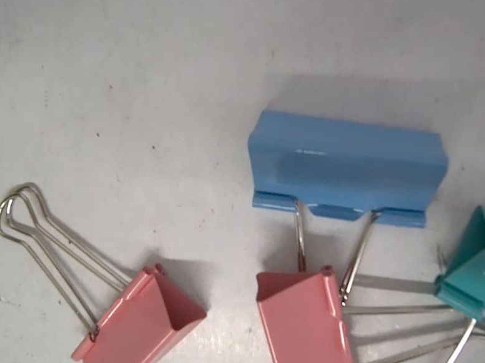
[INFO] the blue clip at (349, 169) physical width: 1 inch
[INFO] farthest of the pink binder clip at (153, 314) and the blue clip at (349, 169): The pink binder clip
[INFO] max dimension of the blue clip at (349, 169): 2 inches
